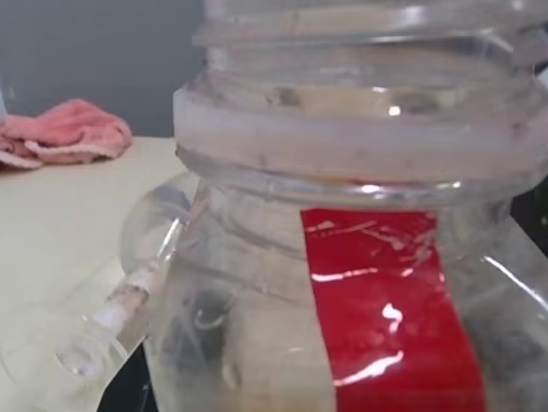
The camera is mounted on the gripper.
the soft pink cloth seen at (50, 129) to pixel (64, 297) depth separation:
27.0 centimetres.
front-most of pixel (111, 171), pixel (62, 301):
Pixel (62, 301).
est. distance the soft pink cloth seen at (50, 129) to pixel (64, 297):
33.1 centimetres.
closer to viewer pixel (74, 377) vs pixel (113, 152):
Pixel (74, 377).
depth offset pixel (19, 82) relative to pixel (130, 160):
22.4 centimetres.
